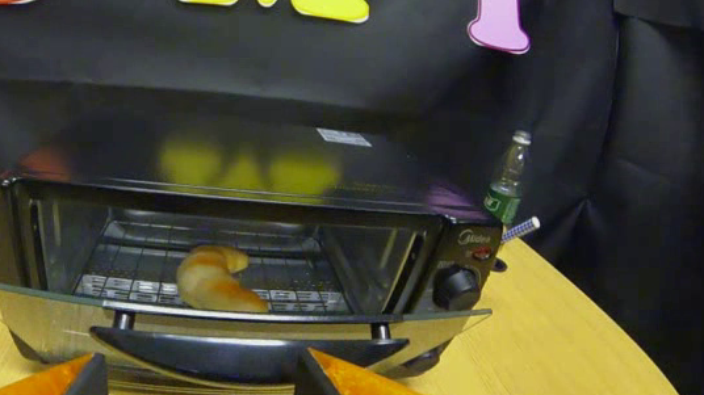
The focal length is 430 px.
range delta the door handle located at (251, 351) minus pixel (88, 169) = -40mm.
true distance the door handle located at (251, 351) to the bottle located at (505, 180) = 528mm.
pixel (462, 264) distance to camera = 269mm.
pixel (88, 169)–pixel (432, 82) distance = 640mm.
